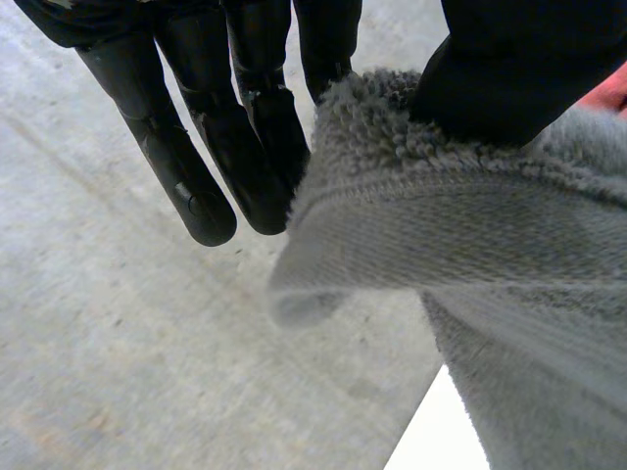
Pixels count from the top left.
How far off is the surface at 332,359 from whoever took this picture?
(1) 0.671 metres (2) 1.464 metres
-> (1) 0.671 metres
How far is the surface at 17,385 away from the surface at 196,322?
(1) 1.116 metres (2) 0.121 metres (3) 0.533 metres (4) 0.254 metres
-> (4) 0.254 metres
Can you tell how far the surface at 196,322 is from the camera?
(1) 0.286 metres (2) 0.424 metres (3) 0.627 metres (4) 0.194 metres
-> (3) 0.627 metres
Please report the distance between the lens and the surface at 209,348.
(1) 0.164 metres (2) 0.256 metres (3) 0.622 metres (4) 0.399 metres
-> (3) 0.622 metres
Which one is more distant from the lens: the surface at 17,385 or the surface at 400,399?
(1) the surface at 17,385 (2) the surface at 400,399
-> (2) the surface at 400,399
How far away from the viewer does the surface at 81,239 sit?
(1) 0.612 metres (2) 0.067 metres (3) 0.293 metres (4) 0.140 metres
-> (1) 0.612 metres
Distance between the surface at 206,298 and the surface at 209,348 please
(1) 0.155 metres (2) 0.297 metres (3) 0.081 metres
-> (3) 0.081 metres
